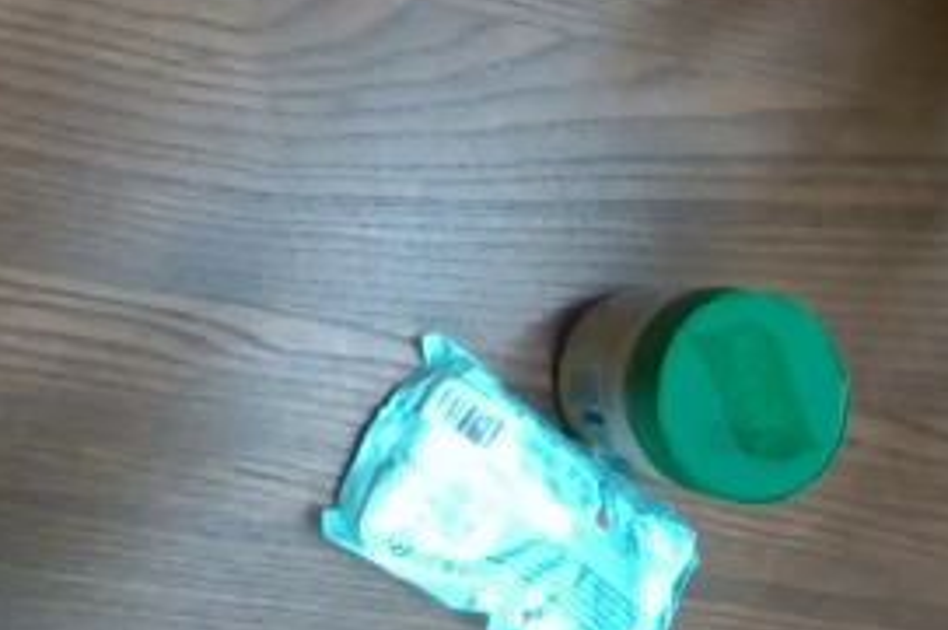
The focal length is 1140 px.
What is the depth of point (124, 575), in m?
0.38
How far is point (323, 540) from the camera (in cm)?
39.8
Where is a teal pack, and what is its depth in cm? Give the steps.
Position in the image: (487, 512)
Edges: (372, 428), (672, 615)
Size in the image = sqrt((672 - 372)**2 + (615 - 428)**2) = 354 px
Actual size ~ 12.0 cm
Depth = focal length * actual size / size in the image = 1140 * 12.0 / 354 = 38.6 cm
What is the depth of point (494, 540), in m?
0.38
